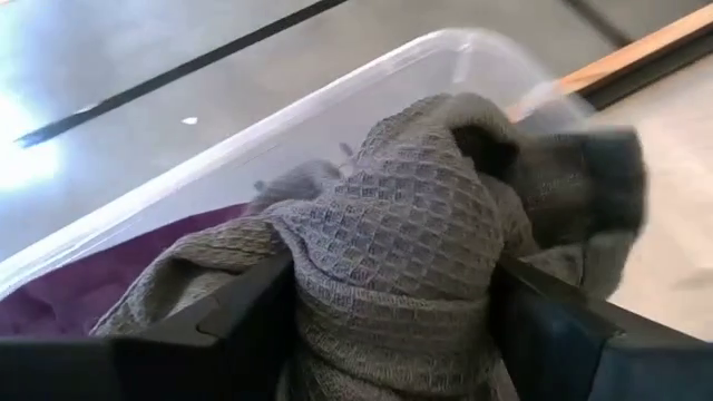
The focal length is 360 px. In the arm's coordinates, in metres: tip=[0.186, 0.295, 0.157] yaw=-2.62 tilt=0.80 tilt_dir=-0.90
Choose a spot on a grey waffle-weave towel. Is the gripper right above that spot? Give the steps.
Grey waffle-weave towel: at (412, 234)
Going straight down, the gripper lands at: (392, 266)
Gap right in the image ≈ 0.007 m
Gap up in the image ≈ -0.002 m
Image right, in the arm's axes = (cos(yaw), sin(yaw)) = (cos(-2.62), sin(-2.62)) = (-0.867, -0.498)
Image up, in the arm's axes = (-sin(yaw), cos(yaw)) = (0.498, -0.867)
Move = gap right * image right + gap up * image up = 0.007 * (-0.867, -0.498) + (-0.002) * (0.498, -0.867) = (-0.007, -0.002) m
New position = tip + move = (0.186, 0.295) + (-0.007, -0.002) = (0.179, 0.293) m
Distance to move = sqrt((-0.007)^2 + (-0.002)^2) = 0.007 m
Lined up (within 0.02 m)? 0.007 < 0.02, so yes
